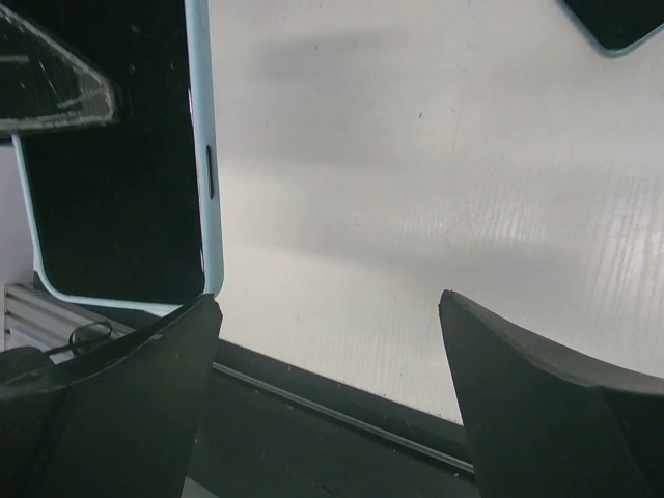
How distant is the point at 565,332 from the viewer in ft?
0.840

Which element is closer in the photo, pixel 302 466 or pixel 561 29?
pixel 561 29

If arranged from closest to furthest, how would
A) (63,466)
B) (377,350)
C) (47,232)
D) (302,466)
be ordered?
(63,466) → (47,232) → (377,350) → (302,466)

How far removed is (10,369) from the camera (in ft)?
1.214

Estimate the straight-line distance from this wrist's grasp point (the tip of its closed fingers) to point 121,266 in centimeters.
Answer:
8.2

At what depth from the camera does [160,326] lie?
0.357ft

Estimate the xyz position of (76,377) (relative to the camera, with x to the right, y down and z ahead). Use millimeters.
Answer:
(-49, 23, 76)

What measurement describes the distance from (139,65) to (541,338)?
15.2 cm

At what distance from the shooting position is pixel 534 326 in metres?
0.265

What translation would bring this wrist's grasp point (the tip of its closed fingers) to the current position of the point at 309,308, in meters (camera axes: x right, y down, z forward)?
(-0.019, 0.029, 0.203)

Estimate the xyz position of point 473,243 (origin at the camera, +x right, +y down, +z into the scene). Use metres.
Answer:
(0.098, -0.008, 0.281)

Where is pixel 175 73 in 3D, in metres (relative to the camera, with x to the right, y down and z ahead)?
(-0.054, -0.062, 0.137)

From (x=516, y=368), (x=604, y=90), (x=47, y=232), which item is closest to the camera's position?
(x=516, y=368)

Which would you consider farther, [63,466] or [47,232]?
[47,232]

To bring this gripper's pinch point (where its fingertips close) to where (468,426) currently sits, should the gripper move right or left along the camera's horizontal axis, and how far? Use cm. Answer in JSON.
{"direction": "right", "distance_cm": 4.2}

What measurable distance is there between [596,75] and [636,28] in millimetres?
27

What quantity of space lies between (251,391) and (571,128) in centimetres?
34.0

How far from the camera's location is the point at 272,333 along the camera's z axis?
37.5 centimetres

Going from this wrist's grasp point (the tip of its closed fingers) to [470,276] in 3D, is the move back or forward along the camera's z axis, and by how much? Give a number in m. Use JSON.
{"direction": "forward", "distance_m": 0.134}

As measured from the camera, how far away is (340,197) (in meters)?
0.331

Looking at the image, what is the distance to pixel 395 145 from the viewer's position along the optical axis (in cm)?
30.6

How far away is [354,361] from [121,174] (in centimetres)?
23.9

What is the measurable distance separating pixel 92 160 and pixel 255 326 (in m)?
0.257

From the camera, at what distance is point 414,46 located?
0.965 ft

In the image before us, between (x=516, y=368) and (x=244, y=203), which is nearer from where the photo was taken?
(x=516, y=368)

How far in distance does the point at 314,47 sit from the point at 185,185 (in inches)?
9.64

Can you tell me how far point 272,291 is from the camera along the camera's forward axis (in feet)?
1.221
